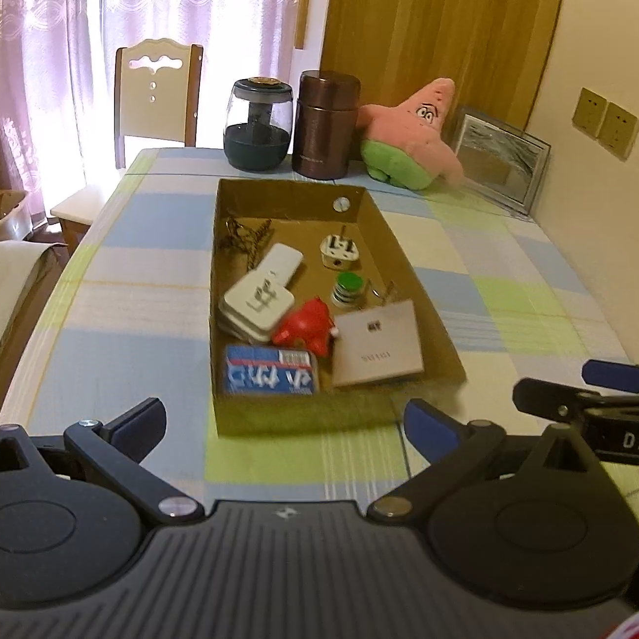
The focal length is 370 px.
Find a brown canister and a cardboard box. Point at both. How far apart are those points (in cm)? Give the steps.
Brown canister: at (327, 109), depth: about 55.9 cm
Cardboard box: at (300, 209), depth: about 52.4 cm
Difference across the image: about 20.3 cm
Depth difference = 55.9 - 52.4 = 3.5 cm
Distance = sqrt(difference across the image^2 + depth difference^2) = sqrt(20.3^2 + 3.5^2) = 20.6 cm
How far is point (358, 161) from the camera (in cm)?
71.6
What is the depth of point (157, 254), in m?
0.451
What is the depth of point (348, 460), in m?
0.296
